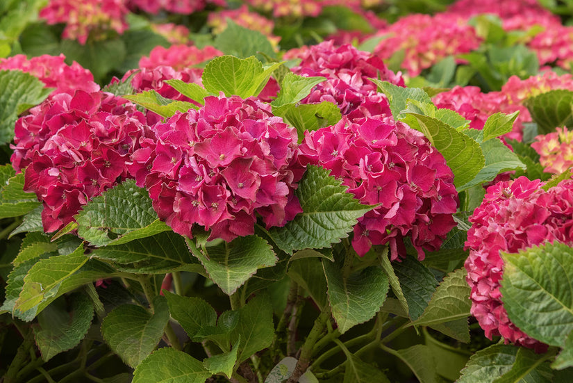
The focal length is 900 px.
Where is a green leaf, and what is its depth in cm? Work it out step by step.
Position in the image: (319, 213)
Opposite edges: (285, 251), (344, 185)
Size in pixels = √((344 − 285)² + (251 − 185)²) = 89 px
Physical size ≈ 7.8 cm
Depth = focal length × physical size / size in pixels = 900 × 7.8 / 89 = 78.9 cm
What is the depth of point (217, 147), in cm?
77.6
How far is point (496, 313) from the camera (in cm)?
75.5
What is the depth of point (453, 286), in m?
0.82
